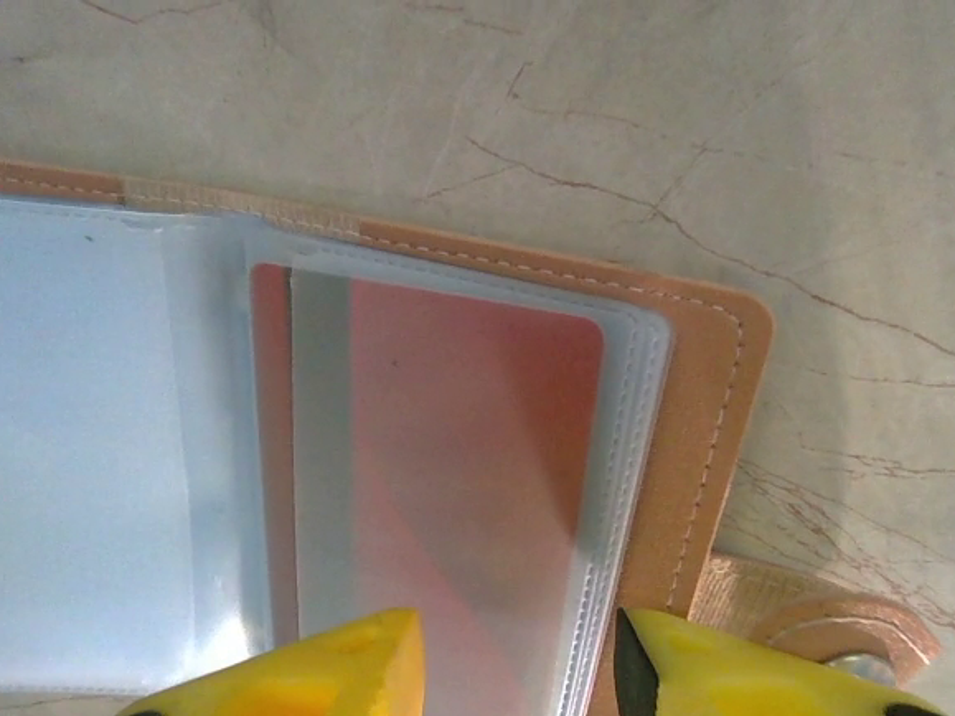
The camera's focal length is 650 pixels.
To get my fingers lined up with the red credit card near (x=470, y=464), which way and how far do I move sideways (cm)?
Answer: Left 0.8 cm.
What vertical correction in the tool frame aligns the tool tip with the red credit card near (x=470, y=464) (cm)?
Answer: Up 2.0 cm.
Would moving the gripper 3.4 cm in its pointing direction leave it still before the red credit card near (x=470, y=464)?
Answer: No.
